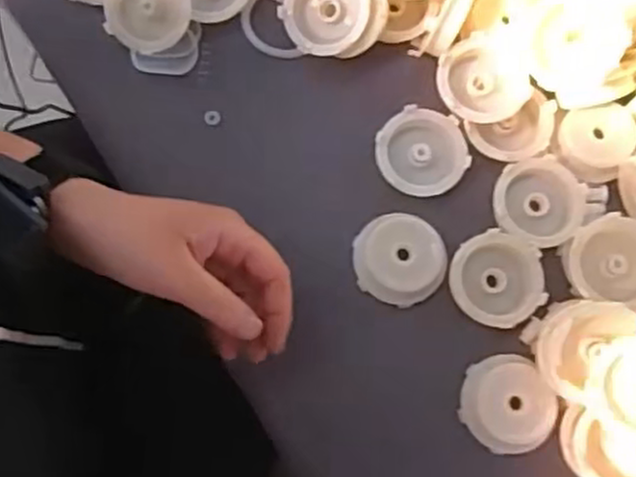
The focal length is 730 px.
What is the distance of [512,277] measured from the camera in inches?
17.48

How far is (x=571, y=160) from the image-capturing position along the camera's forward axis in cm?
45.2

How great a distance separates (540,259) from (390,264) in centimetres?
8.9

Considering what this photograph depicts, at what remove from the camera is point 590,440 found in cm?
41.1

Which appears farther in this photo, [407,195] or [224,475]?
[224,475]

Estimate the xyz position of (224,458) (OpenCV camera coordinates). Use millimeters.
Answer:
(-76, 180, 596)

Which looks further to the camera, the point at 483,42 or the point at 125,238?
the point at 483,42

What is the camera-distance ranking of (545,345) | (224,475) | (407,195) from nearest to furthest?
(545,345), (407,195), (224,475)

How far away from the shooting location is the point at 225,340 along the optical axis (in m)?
0.389

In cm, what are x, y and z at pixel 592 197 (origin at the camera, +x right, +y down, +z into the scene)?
(16.9, -2.5, 45.6)

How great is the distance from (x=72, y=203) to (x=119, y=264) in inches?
1.48

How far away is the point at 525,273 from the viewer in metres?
0.438

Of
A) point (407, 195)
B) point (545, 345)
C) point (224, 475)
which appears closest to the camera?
point (545, 345)

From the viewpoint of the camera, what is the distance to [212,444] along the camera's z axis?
0.598 meters

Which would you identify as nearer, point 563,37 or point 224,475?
point 563,37

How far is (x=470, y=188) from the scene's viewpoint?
44.8cm

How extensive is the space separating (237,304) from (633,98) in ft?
0.892

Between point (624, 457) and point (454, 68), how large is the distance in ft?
0.803

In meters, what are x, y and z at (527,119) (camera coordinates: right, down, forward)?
(0.130, -0.074, 0.460)

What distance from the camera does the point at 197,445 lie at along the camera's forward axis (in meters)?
0.597

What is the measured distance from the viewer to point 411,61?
0.458 meters

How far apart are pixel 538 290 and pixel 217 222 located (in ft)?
0.641
